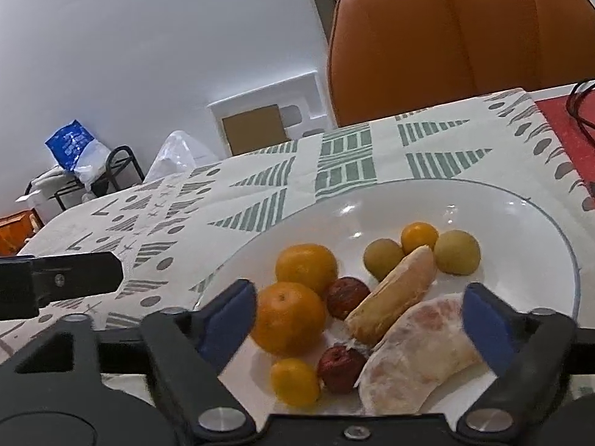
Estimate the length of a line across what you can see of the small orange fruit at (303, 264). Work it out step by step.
True size ≈ 3.8 cm
Edge pixels: (279, 255), (337, 277)
Size in the image = √((337 - 279)² + (277 - 255)²) = 62 px
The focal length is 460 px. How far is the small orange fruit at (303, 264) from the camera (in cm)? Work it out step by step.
Distance = focal length × true size / size in the image = 460 × 3.8 / 62 = 28.2 cm
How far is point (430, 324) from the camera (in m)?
0.211
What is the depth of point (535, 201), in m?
0.293
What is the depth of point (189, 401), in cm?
5.9
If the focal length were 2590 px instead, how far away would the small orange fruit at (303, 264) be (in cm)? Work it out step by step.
Distance = focal length × true size / size in the image = 2590 × 3.8 / 62 = 158.7 cm
